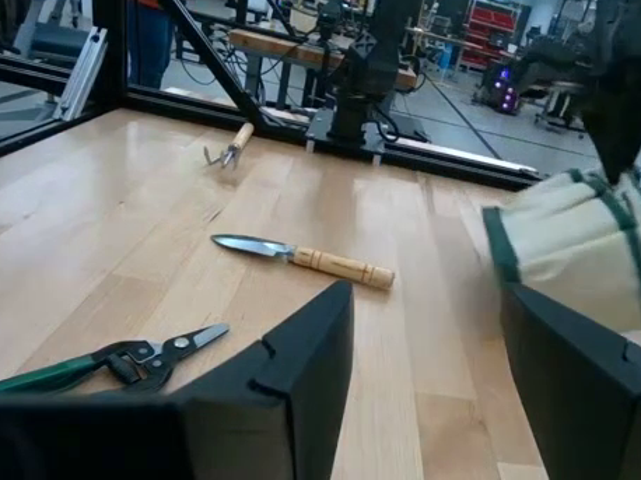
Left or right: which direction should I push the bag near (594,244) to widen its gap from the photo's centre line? Right.
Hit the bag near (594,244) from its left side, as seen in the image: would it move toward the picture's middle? No.
